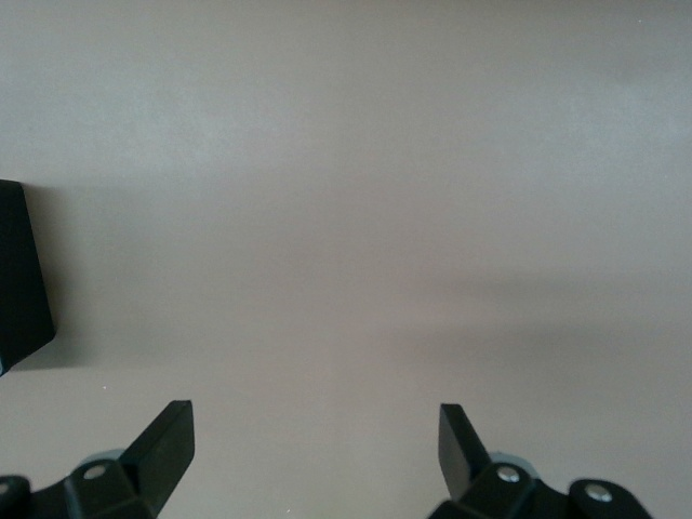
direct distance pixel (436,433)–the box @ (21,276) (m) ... 0.588
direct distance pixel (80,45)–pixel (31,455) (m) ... 0.579
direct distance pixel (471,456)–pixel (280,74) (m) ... 0.509
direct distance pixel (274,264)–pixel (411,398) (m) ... 0.269
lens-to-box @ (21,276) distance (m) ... 0.518
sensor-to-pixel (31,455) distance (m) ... 0.613
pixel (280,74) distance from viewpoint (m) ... 0.518
